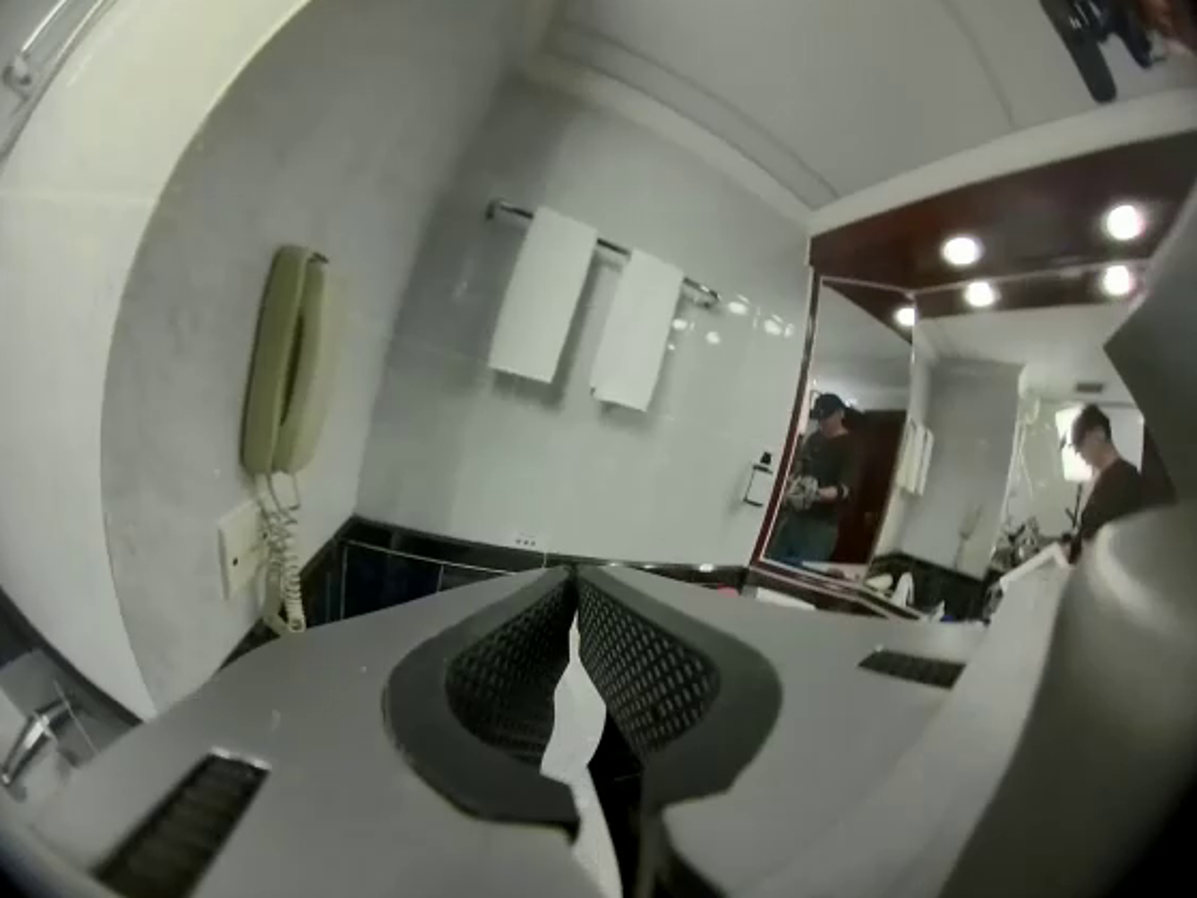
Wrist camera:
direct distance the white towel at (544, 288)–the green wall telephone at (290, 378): 48.1 cm.
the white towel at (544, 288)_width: 14.1 cm.
